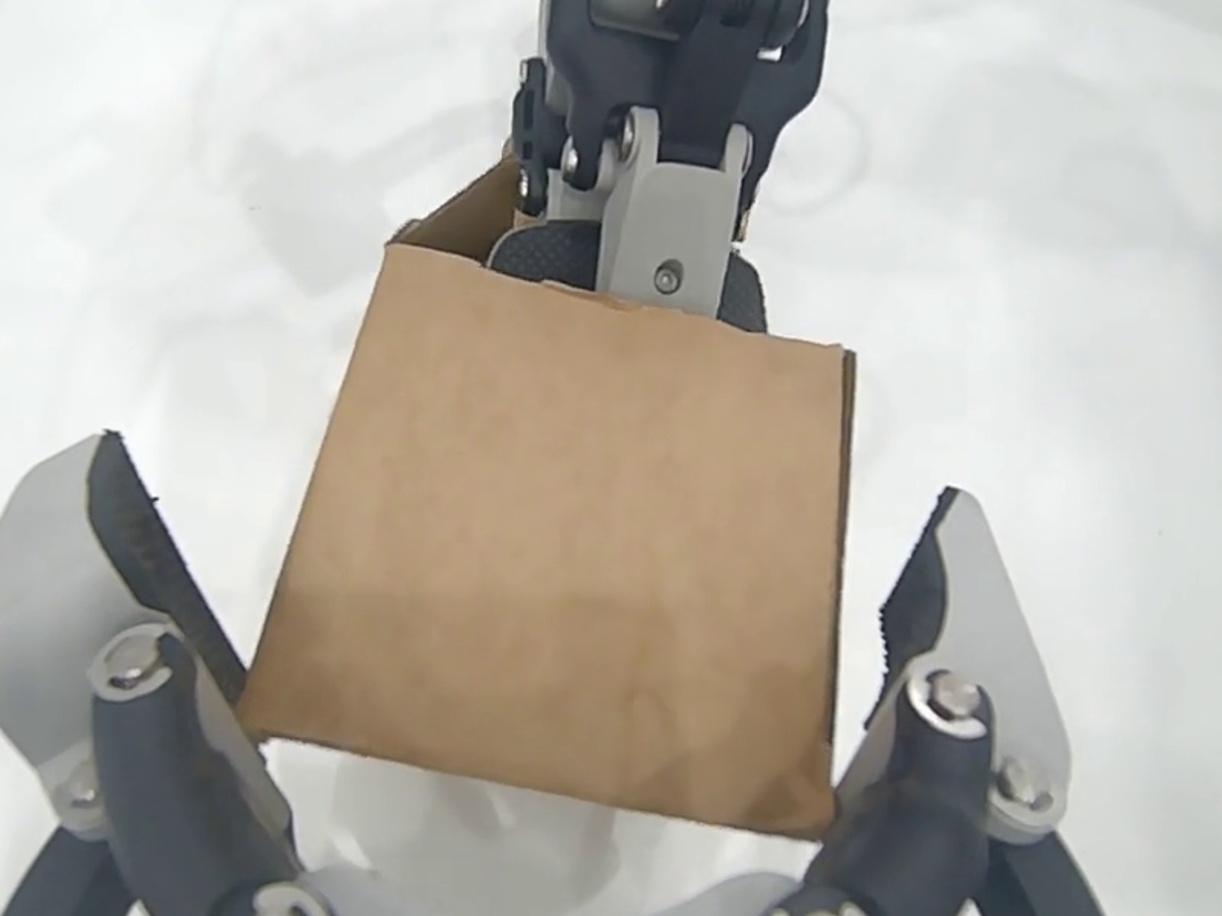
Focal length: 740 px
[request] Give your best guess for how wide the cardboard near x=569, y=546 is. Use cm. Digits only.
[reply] 8.4
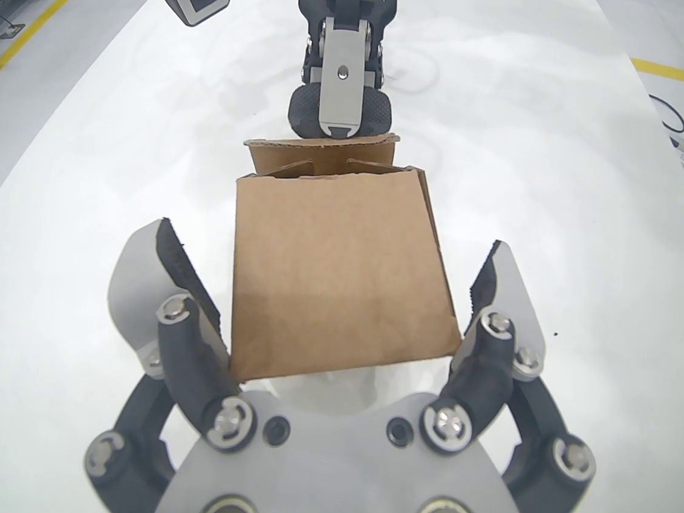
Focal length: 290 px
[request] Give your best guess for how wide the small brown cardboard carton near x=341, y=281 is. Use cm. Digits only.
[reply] 8.0
